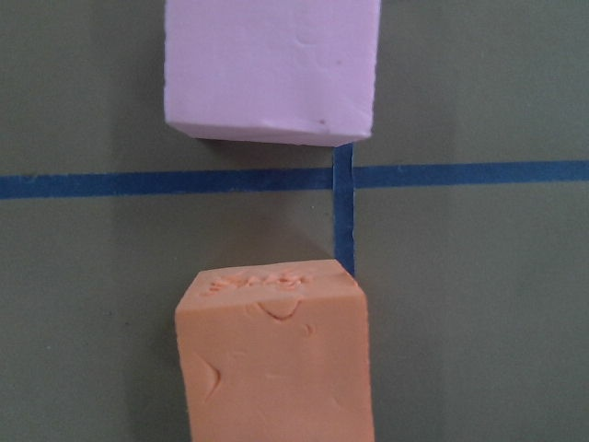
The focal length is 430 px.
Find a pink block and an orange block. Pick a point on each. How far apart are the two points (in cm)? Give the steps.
Pink block: at (271, 71), depth ≈ 12.7 cm
Orange block: at (272, 336), depth ≈ 13.7 cm
Gap across the image ≈ 8.1 cm
Depth gap = 13.7 - 12.7 = 1.0 cm
Total distance = √(gap across the image² + depth gap²) = √(8.1² + 1.0²) = 8.2 cm
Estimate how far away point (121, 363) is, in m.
0.194
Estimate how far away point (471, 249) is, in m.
0.204
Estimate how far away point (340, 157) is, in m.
0.192
